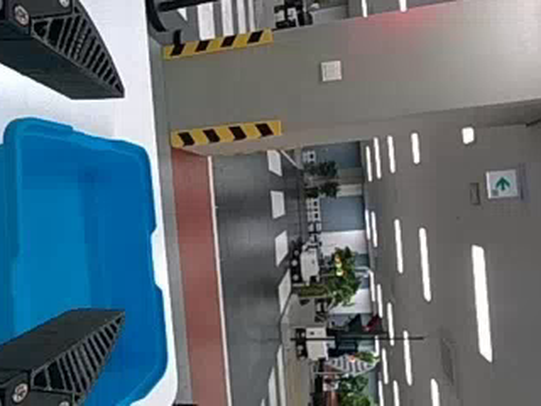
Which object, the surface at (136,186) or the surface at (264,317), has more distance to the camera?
the surface at (264,317)
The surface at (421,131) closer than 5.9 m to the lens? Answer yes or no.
yes
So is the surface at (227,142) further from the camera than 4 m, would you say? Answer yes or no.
no
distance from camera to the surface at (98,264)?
~0.50 m
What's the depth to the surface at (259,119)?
~2.49 m
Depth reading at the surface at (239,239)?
~4.47 m
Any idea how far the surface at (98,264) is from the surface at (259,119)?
~2.10 m
